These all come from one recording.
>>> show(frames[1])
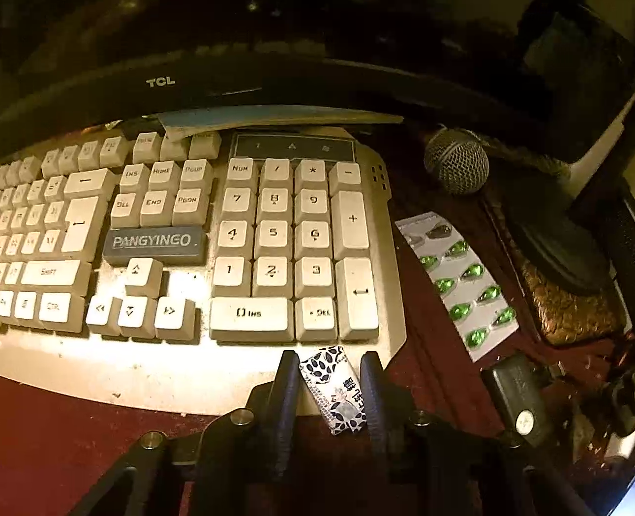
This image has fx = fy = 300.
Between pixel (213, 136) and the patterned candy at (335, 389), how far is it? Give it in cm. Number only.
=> 14.7
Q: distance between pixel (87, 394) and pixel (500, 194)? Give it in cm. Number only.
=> 29.8
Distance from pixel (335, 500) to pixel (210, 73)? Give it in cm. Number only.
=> 23.0
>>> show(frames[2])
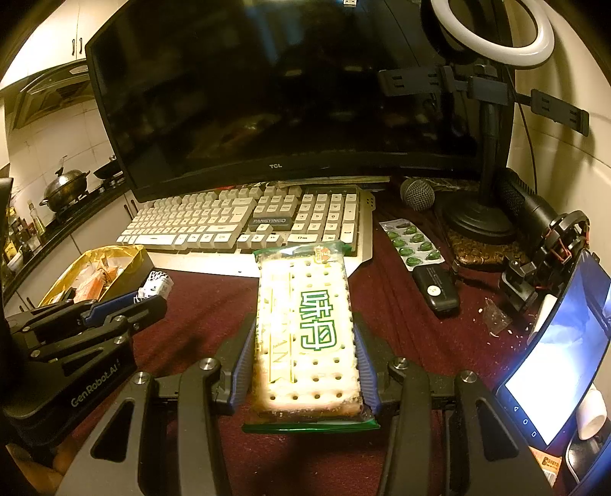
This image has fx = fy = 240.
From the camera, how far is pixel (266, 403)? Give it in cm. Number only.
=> 8.4
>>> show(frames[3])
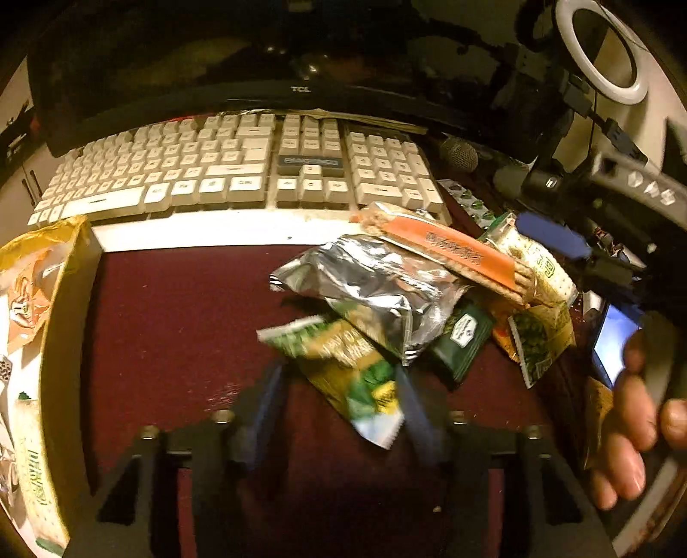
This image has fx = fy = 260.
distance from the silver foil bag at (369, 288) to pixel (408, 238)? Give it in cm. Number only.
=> 4.0
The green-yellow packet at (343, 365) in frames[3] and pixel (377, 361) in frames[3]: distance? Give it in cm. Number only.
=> 1.5
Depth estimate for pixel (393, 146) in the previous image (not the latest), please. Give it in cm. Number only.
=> 28.4
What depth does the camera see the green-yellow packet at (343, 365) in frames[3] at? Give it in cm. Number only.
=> 11.0
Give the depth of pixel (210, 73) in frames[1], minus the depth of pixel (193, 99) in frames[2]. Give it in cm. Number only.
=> -12.6
